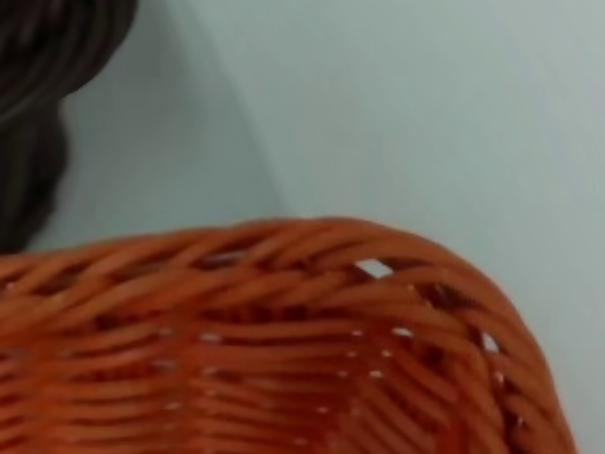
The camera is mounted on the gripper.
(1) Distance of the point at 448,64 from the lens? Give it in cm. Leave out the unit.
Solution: 40.3
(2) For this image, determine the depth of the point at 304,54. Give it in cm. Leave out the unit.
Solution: 40.1
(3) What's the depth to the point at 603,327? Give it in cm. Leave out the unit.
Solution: 36.0
